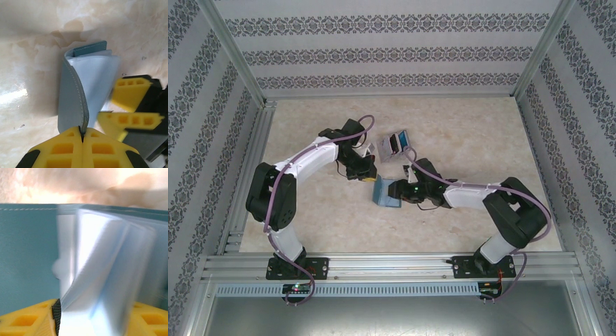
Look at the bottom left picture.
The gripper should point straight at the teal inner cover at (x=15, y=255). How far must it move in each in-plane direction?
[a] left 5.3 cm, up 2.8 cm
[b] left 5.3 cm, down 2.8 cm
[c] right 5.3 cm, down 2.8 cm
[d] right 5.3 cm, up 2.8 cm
[a]
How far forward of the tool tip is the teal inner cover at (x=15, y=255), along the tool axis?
2.0 cm
